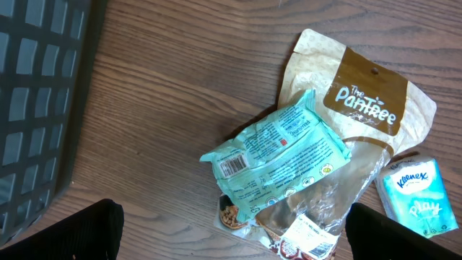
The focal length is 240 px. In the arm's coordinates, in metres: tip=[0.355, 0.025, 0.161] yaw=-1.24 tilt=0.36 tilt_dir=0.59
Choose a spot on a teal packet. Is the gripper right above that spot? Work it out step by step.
Teal packet: at (287, 150)
Spot straight below the gripper: (243, 150)
Offset right in the picture ≈ 0.040 m
Offset up in the picture ≈ 0.003 m
Picture right, in the arm's axes = (cos(yaw), sin(yaw)) = (cos(-1.24), sin(-1.24)) = (0.325, -0.946)
Picture up, in the arm's axes = (-sin(yaw), cos(yaw)) = (0.946, 0.325)
Move = offset right × picture right + offset up × picture up = 0.040 × (0.325, -0.946) + 0.003 × (0.946, 0.325) = (0.016, -0.037) m
Target = tip + move = (0.355, 0.025) + (0.016, -0.037) = (0.371, -0.012) m
Length of the move = √(0.016² + (-0.037)²) = 0.040 m
Lined up (within 0.02 m)? 0.040 ≥ 0.02, so no
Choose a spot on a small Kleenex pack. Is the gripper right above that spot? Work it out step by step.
Small Kleenex pack: at (411, 190)
Spot straight below the gripper: (243, 150)
Offset right in the picture ≈ 0.160 m
Offset up in the picture ≈ -0.035 m
Picture right, in the arm's axes = (cos(yaw), sin(yaw)) = (cos(-1.24), sin(-1.24)) = (0.325, -0.946)
Picture up, in the arm's axes = (-sin(yaw), cos(yaw)) = (0.946, 0.325)
Move = offset right × picture right + offset up × picture up = 0.160 × (0.325, -0.946) + (-0.035) × (0.946, 0.325) = (0.019, -0.163) m
Target = tip + move = (0.355, 0.025) + (0.019, -0.163) = (0.374, -0.138) m
Length of the move = √(0.019² + (-0.163)²) = 0.164 m
Lined up (within 0.02 m)? 0.164 ≥ 0.02, so no
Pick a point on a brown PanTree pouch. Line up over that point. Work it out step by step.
Brown PanTree pouch: at (374, 107)
Spot straight below the gripper: (243, 150)
Offset right in the picture ≈ 0.115 m
Offset up in the picture ≈ 0.043 m
Picture right, in the arm's axes = (cos(yaw), sin(yaw)) = (cos(-1.24), sin(-1.24)) = (0.325, -0.946)
Picture up, in the arm's axes = (-sin(yaw), cos(yaw)) = (0.946, 0.325)
Move = offset right × picture right + offset up × picture up = 0.115 × (0.325, -0.946) + 0.043 × (0.946, 0.325) = (0.078, -0.095) m
Target = tip + move = (0.355, 0.025) + (0.078, -0.095) = (0.433, -0.070) m
Length of the move = √(0.078² + (-0.095)²) = 0.123 m
Already lined up (within 0.02 m)? 0.123 ≥ 0.02, so no
